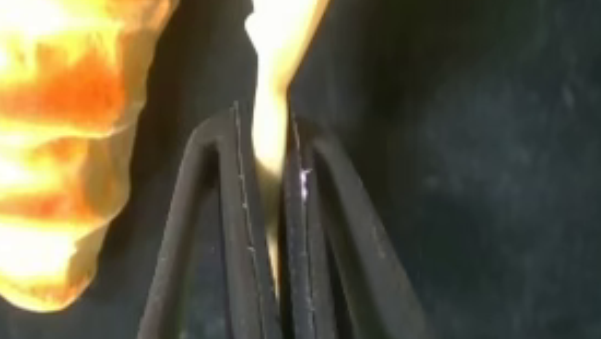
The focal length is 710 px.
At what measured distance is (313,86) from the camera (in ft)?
0.476

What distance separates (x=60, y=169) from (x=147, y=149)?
31 mm

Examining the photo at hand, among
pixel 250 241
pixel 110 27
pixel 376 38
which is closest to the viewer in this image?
pixel 250 241

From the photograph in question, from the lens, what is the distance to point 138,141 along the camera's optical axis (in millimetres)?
158

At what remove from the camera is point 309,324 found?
0.089 m

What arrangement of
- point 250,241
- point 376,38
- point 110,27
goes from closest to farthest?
point 250,241 < point 110,27 < point 376,38

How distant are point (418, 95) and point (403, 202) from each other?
0.024 m

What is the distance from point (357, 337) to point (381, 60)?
6.6cm

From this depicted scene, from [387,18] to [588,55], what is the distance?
3.6cm

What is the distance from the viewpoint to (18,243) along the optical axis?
0.141 meters

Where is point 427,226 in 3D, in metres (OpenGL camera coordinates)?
(0.026, -0.012, -0.154)

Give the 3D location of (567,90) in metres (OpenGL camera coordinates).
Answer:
(0.049, 0.015, -0.138)

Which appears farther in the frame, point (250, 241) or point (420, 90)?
point (420, 90)

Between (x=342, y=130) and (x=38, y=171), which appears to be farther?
(x=342, y=130)

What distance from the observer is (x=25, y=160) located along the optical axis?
12.5cm

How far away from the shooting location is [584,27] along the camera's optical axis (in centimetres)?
13.4

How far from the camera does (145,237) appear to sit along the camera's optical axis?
167 millimetres

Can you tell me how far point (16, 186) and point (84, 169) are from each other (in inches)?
0.52

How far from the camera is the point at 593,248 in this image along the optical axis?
15.0cm

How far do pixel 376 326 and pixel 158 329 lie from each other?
2.7 centimetres

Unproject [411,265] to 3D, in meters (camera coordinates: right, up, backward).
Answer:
(0.024, -0.021, -0.158)

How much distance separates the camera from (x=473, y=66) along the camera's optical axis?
0.458 feet

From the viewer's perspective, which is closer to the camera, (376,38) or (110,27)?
(110,27)
